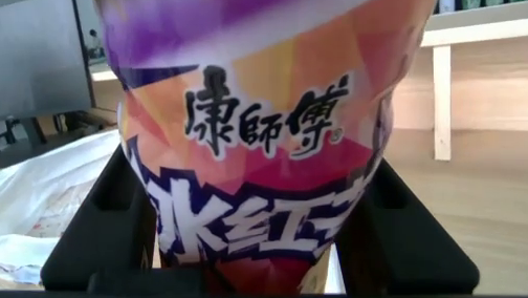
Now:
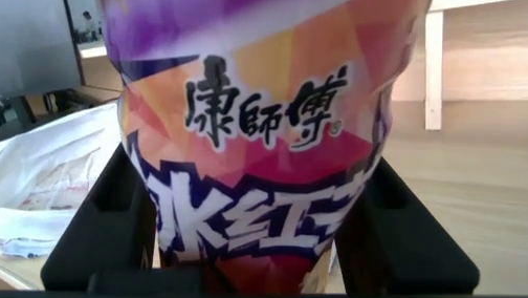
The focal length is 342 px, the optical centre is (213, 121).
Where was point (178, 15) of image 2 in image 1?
moved
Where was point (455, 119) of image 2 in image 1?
[464, 149]
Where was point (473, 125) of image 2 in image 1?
[482, 156]
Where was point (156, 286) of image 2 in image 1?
on the gripper
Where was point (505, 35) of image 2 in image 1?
[513, 67]
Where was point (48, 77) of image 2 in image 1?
[59, 98]
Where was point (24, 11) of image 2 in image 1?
[38, 34]
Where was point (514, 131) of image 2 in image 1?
[525, 164]
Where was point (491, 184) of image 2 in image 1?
[503, 219]
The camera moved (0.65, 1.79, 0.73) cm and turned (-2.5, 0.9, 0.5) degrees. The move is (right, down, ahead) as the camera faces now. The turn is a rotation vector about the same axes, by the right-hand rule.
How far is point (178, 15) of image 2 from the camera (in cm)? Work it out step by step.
In image 1: it moved, so can't triangulate
Depth ≈ 5.0 cm
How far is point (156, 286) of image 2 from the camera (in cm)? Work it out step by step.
In image 1: it moves with the camera, so can't triangulate
Depth ≈ 6.0 cm
